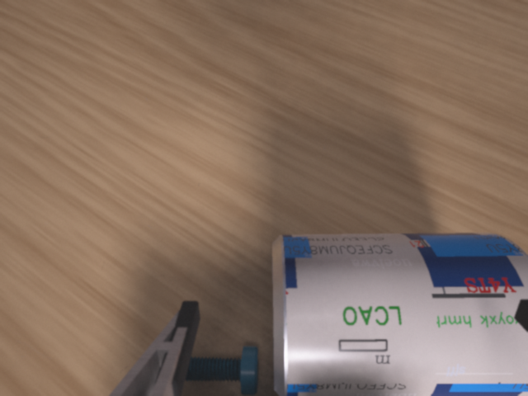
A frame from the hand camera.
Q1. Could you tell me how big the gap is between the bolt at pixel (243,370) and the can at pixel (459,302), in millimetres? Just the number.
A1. 8

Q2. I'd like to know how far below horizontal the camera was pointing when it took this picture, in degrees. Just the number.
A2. 64

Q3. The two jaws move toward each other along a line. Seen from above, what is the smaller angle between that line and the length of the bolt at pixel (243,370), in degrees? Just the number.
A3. 1

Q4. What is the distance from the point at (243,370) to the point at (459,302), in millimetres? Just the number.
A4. 102

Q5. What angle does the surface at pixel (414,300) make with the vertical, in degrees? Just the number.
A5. 89

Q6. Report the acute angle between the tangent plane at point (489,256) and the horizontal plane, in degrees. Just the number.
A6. 29

